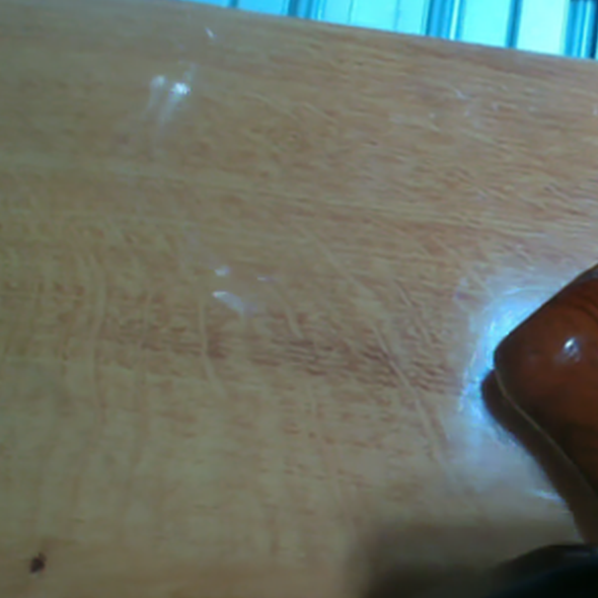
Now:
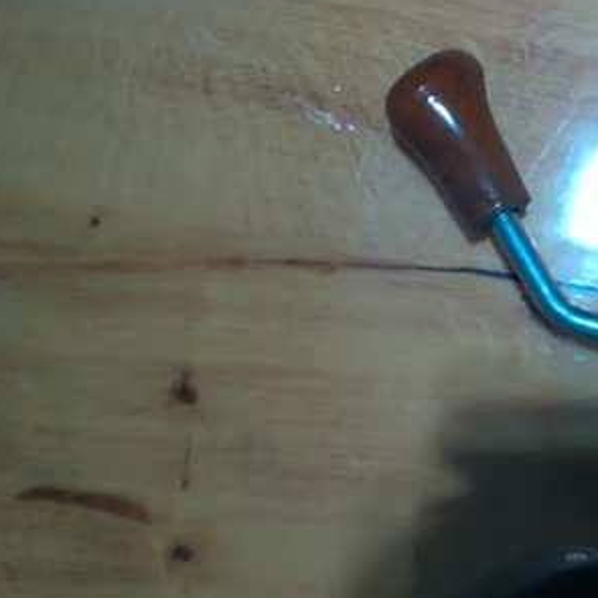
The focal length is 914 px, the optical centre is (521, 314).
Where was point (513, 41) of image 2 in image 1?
out of view
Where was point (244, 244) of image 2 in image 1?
[271, 587]
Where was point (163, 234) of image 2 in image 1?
[143, 578]
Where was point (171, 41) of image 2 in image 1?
[160, 282]
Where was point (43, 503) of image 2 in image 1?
out of view
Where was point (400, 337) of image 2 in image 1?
out of view
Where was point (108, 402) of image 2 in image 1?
out of view
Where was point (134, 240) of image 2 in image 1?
[98, 590]
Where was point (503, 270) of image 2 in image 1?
out of view
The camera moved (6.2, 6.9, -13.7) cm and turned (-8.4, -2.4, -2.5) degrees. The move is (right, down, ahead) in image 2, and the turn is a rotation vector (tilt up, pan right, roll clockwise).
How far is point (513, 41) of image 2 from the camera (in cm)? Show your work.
Match in image 1: out of view, so can't triangulate
Depth ≈ 42.3 cm
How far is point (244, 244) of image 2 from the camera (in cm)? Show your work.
Match in image 1: (271, 587)
Lens distortion: small
Without the rotation = (271, 587) rotated by (8.4, 2.4, 2.5) degrees = (310, 434)
Shift in y = 434 − 244 = 190 px
Pixels from centre = 434 − 314 = 120 px
Depth = (focal length × move down − pixels from centre × move ahead) / shift = (914 × 6.9 − 120 × (-13.7)) / 190 = (6306.6 − (-1644)) / 190 = 7950.6 / 190 = 41.8 cm
